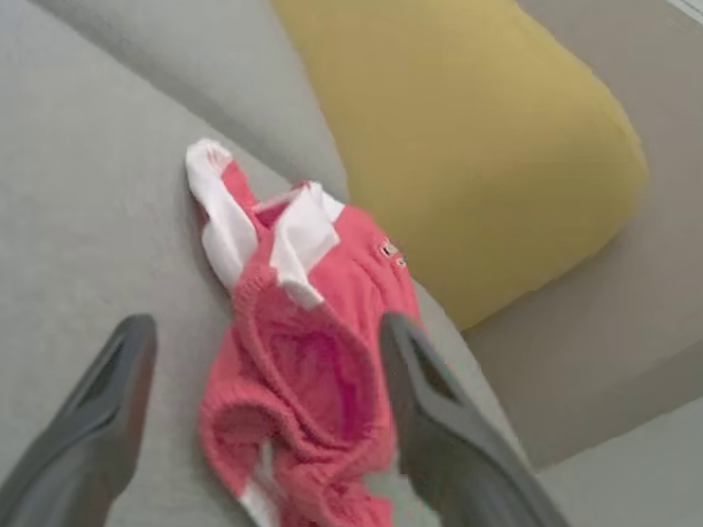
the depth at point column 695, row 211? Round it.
roughly 0.85m
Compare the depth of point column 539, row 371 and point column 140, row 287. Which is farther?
point column 539, row 371
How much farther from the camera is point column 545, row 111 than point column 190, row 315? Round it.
roughly 0.51m
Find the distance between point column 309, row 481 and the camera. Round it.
roughly 0.20m
